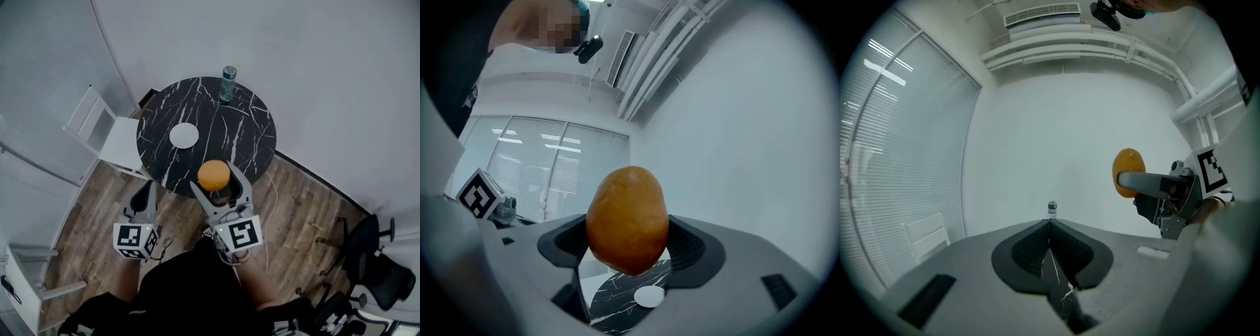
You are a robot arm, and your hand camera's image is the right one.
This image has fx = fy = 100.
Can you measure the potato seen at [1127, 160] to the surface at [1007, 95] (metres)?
My estimate is 1.75 metres.

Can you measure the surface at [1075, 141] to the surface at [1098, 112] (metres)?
My estimate is 0.46 metres.

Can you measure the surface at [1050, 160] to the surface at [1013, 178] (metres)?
My estimate is 0.47 metres.

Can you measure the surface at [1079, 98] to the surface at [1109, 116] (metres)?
My estimate is 0.43 metres.

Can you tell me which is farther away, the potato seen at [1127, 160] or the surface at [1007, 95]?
The surface at [1007, 95], by depth.

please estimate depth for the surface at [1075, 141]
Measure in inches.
The surface at [1075, 141] sits about 40 inches away.

